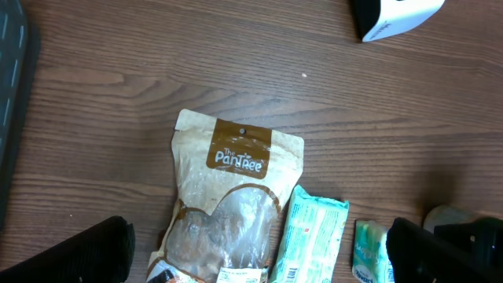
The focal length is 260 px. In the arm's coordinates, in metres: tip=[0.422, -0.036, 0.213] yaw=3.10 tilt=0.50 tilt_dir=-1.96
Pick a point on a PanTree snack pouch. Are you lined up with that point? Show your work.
PanTree snack pouch: at (240, 160)
Going straight down, the gripper lands at: (219, 174)
Gap right in the image ≈ 0.022 m
Gap up in the image ≈ 0.015 m
Image right, in the arm's axes = (cos(yaw), sin(yaw)) = (cos(3.10), sin(3.10)) = (-0.999, 0.042)
Image up, in the arm's axes = (-sin(yaw), cos(yaw)) = (-0.042, -0.999)
Move = gap right × image right + gap up × image up = 0.022 × (-0.999, 0.042) + 0.015 × (-0.042, -0.999) = (-0.023, -0.014) m
New position = tip + move = (0.422, -0.036) + (-0.023, -0.014) = (0.399, -0.050) m
Length of the move = √((-0.023)² + (-0.014)²) = 0.027 m
Lined up (within 0.02 m)? 0.027 ≥ 0.02, so no
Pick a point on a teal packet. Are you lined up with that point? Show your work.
Teal packet: at (317, 217)
Going straight down, the gripper lands at: (219, 174)
Gap right in the image ≈ 0.116 m
Gap up in the image ≈ -0.052 m
Image right, in the arm's axes = (cos(yaw), sin(yaw)) = (cos(3.10), sin(3.10)) = (-0.999, 0.042)
Image up, in the arm's axes = (-sin(yaw), cos(yaw)) = (-0.042, -0.999)
Move = gap right × image right + gap up × image up = 0.116 × (-0.999, 0.042) + (-0.052) × (-0.042, -0.999) = (-0.114, 0.057) m
New position = tip + move = (0.422, -0.036) + (-0.114, 0.057) = (0.308, 0.021) m
Length of the move = √((-0.114)² + 0.057²) = 0.127 m
Lined up (within 0.02 m)? 0.127 ≥ 0.02, so no
